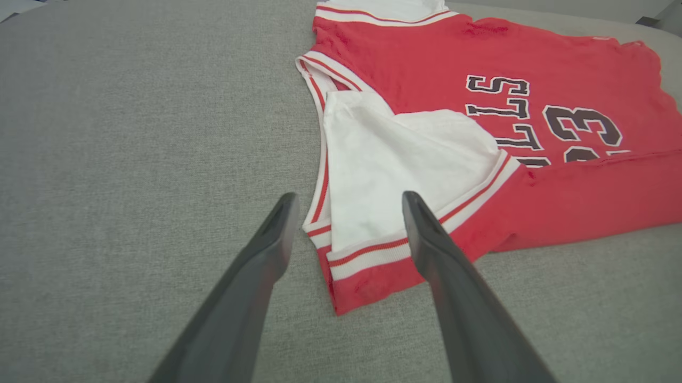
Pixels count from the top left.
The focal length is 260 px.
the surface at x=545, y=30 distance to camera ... 29 centimetres
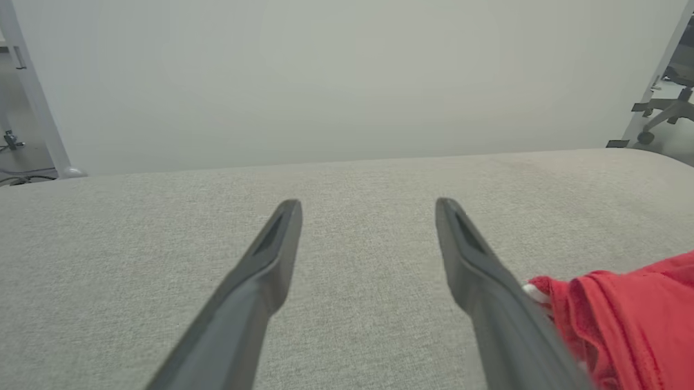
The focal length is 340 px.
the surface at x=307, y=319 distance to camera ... 22 centimetres
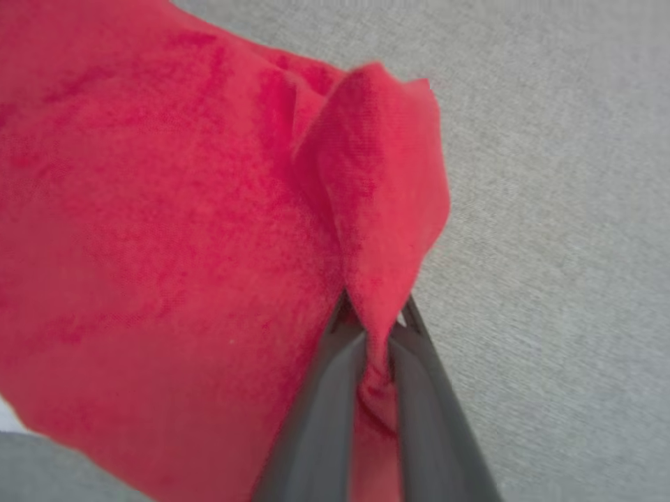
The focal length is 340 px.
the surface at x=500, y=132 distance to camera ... 15 centimetres
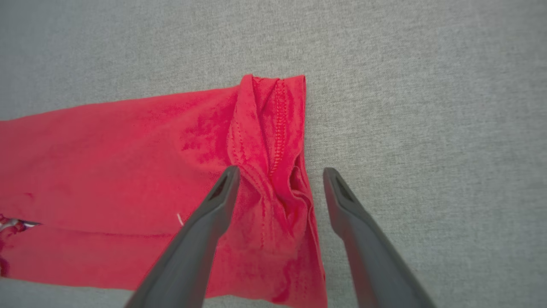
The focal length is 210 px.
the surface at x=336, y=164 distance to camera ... 12 centimetres
